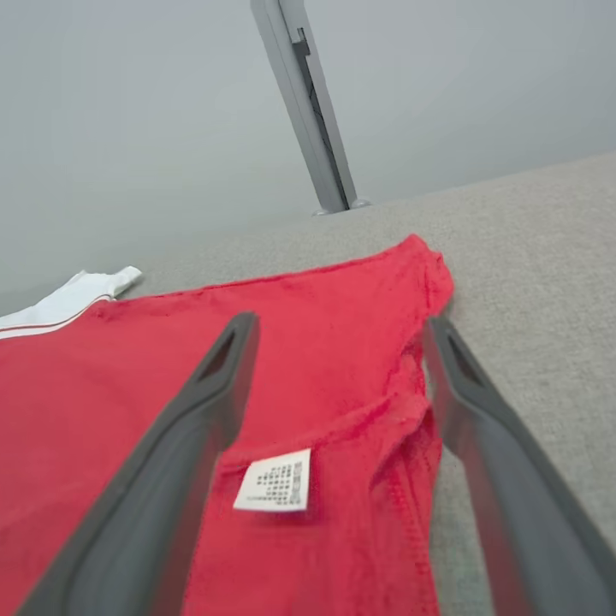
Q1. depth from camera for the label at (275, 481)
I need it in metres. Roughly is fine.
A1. Roughly 0.15 m

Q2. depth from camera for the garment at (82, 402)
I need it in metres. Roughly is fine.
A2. Roughly 0.26 m

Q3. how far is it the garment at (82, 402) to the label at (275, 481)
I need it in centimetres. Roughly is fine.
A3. Roughly 17 cm

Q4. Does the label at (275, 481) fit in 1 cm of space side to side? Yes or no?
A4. No

